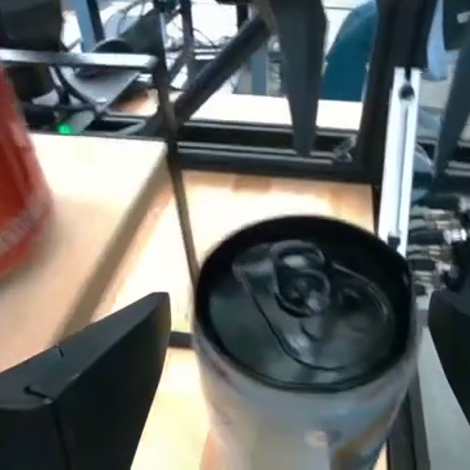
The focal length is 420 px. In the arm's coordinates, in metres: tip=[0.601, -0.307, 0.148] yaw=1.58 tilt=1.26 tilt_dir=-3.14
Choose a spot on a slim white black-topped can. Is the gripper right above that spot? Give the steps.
Slim white black-topped can: at (302, 327)
Where the gripper would land: (304, 312)
Offset right in the image ≈ -0.002 m
Offset up in the image ≈ -0.012 m
Image right, in the arm's axes = (cos(yaw), sin(yaw)) = (cos(1.58), sin(1.58)) = (-0.009, 1.000)
Image up, in the arm's axes = (-sin(yaw), cos(yaw)) = (-1.000, -0.009)
Move = offset right · image right + offset up · image up = -0.002 · (-0.009, 1.000) + (-0.012) · (-1.000, -0.009) = (0.012, -0.002) m
Goal = tip + move = (0.601, -0.307) + (0.012, -0.002) = (0.613, -0.309) m
Distance to move = √(0.012² + (-0.002)²) = 0.012 m
Lined up (within 0.02 m)? 0.012 < 0.02, so yes
